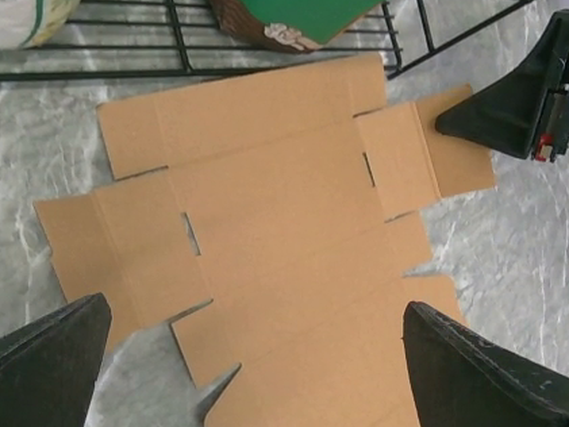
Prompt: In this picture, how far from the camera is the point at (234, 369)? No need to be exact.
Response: 0.35 m

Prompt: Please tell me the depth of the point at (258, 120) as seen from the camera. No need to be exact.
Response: 0.40 m

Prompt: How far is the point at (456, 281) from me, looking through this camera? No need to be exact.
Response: 0.50 m

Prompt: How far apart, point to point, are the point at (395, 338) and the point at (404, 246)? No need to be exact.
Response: 0.08 m

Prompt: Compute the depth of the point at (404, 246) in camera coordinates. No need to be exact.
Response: 0.47 m

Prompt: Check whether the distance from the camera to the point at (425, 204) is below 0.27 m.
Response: no

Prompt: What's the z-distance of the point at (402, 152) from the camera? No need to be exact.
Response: 0.48 m

